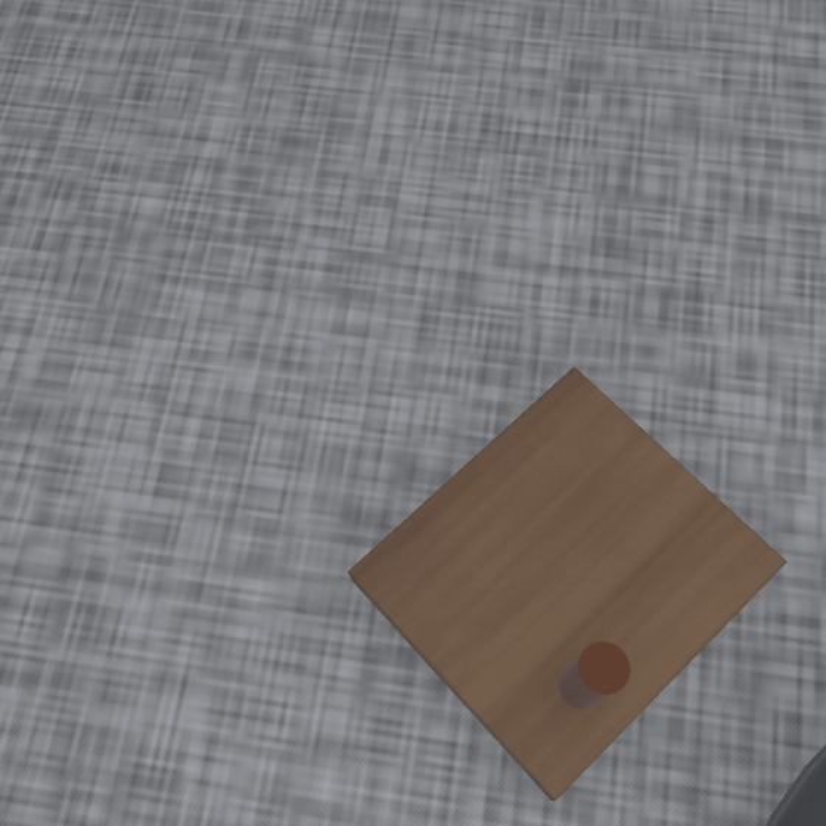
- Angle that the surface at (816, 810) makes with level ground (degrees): 34
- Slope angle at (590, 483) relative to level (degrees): 0
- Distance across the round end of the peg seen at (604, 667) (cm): 1
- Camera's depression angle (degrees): 69
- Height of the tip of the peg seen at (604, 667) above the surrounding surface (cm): 4
